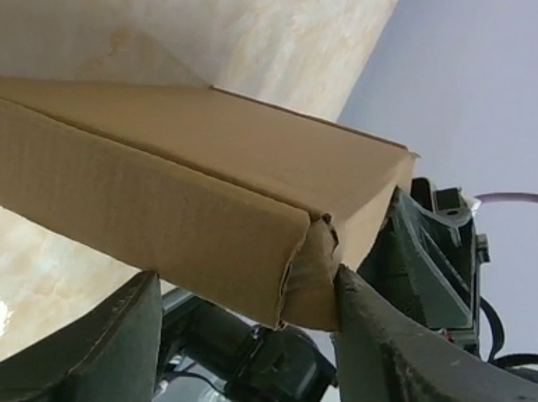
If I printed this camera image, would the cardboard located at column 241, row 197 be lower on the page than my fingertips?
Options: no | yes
no
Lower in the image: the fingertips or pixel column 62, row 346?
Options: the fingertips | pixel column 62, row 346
pixel column 62, row 346
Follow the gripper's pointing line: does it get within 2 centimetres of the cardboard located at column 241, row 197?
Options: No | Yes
No
